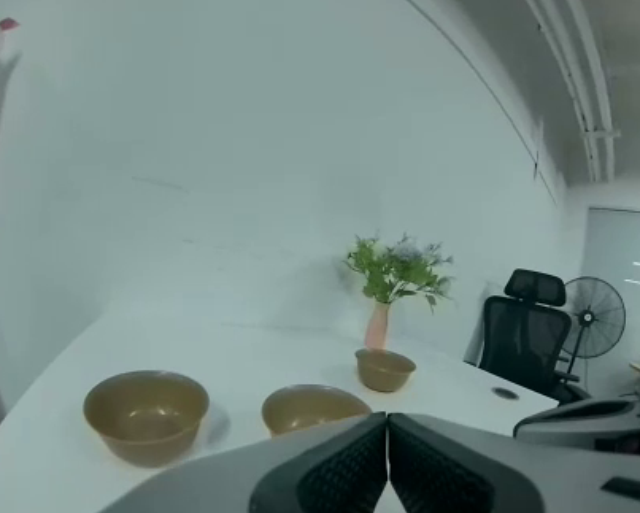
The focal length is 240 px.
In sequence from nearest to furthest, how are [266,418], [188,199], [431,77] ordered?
1. [266,418]
2. [188,199]
3. [431,77]

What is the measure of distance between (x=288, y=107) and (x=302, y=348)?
64.3 centimetres

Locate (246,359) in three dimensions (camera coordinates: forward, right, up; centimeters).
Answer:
(43.7, -14.5, -19.0)

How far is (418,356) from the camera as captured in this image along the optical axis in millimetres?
605

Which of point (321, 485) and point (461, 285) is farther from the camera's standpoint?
point (461, 285)

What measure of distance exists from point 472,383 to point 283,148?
0.782 metres

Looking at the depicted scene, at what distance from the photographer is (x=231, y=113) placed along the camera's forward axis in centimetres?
59.6

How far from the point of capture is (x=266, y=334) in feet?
1.959

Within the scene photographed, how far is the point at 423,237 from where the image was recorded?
902 millimetres

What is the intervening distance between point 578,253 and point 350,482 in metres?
3.526

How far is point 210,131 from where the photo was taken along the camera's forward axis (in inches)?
22.83

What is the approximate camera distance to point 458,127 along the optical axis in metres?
0.976

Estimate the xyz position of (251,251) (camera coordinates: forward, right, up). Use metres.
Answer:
(0.642, -0.177, 0.014)

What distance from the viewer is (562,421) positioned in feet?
0.273

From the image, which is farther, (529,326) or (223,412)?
(529,326)

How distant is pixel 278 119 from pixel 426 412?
2.526 ft

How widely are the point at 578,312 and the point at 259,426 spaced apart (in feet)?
9.812

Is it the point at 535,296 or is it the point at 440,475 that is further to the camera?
the point at 535,296

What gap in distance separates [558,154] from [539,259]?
1555 millimetres

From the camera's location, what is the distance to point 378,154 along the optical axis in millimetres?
791

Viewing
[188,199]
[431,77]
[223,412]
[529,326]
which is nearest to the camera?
[223,412]

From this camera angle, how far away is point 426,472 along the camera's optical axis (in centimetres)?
5.8

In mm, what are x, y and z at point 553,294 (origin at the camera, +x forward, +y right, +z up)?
(917, 1280, -175)
